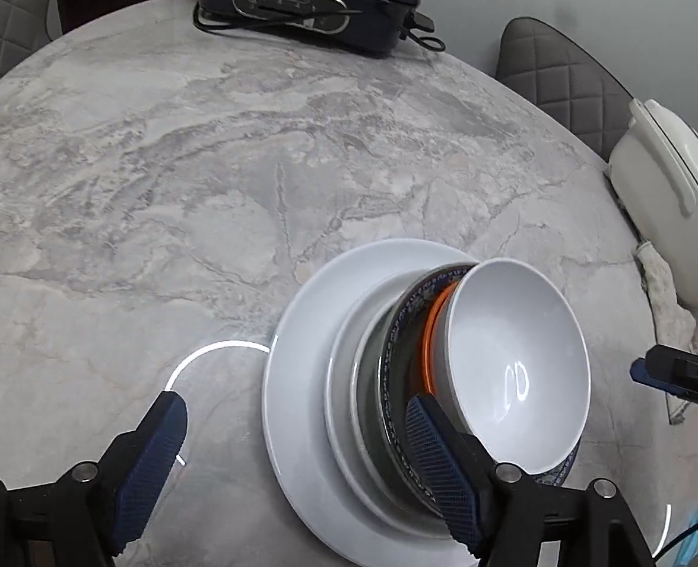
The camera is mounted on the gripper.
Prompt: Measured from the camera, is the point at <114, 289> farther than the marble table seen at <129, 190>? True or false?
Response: False.

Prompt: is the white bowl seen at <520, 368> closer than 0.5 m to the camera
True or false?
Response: True.

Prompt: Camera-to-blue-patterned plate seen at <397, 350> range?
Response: 0.174 m.

